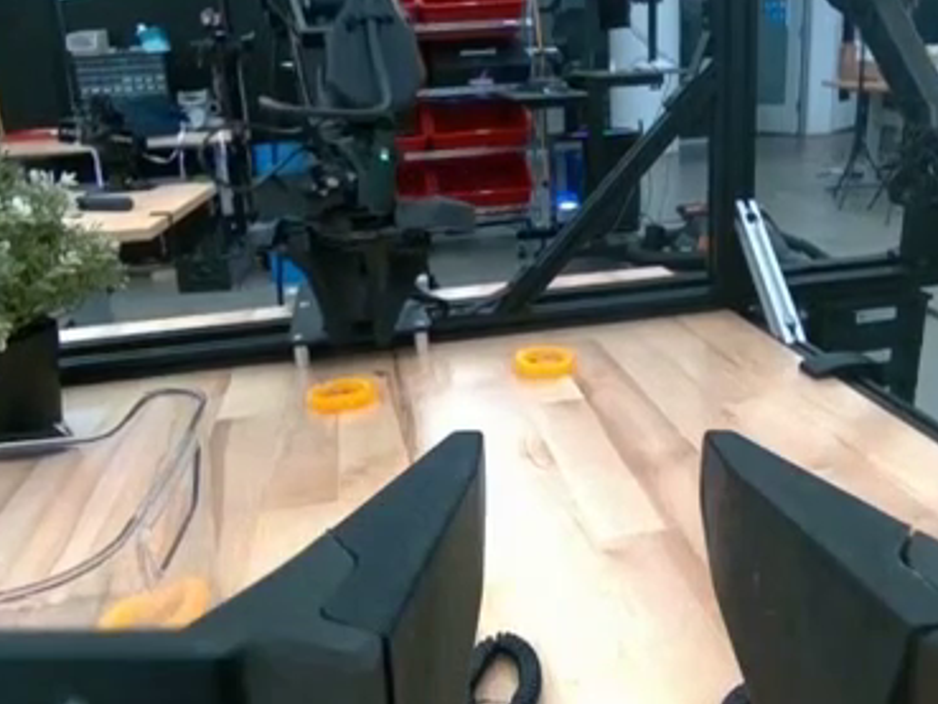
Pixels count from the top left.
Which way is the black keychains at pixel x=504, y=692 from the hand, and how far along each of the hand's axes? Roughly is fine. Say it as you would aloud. two centimetres left; twenty centimetres down; seventeen centimetres forward
